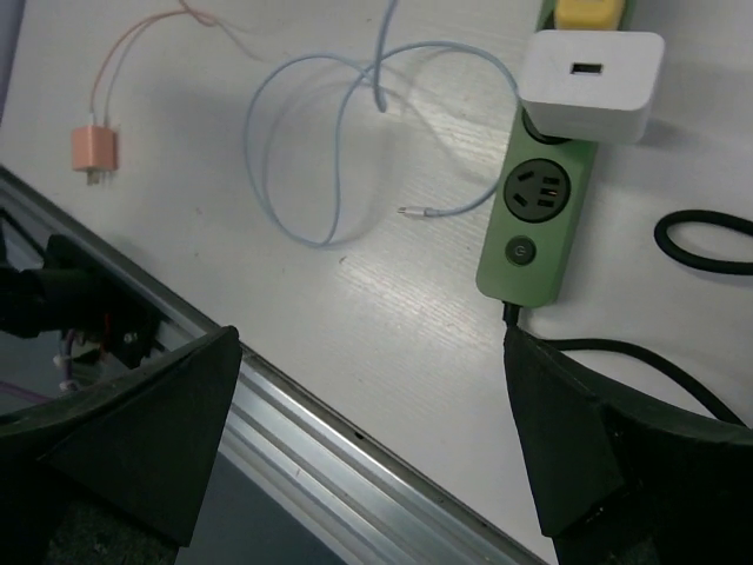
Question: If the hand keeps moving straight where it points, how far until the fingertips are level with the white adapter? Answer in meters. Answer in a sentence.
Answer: The forward offset of the white adapter from the gripper's fingertips along the approach axis is 0.106 m.

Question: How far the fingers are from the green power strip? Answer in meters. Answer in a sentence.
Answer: Measured at the fingertips, my distance to the green power strip is 0.163 m.

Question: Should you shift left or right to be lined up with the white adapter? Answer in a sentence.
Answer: From the hand's current position, the white adapter is to the right.

